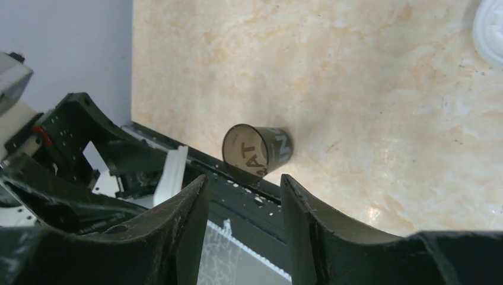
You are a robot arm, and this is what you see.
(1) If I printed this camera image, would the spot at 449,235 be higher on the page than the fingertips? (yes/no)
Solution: no
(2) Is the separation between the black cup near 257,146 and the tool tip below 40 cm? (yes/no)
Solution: yes
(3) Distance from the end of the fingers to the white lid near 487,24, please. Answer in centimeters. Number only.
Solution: 27.2
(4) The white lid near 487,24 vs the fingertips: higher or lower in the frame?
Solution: higher
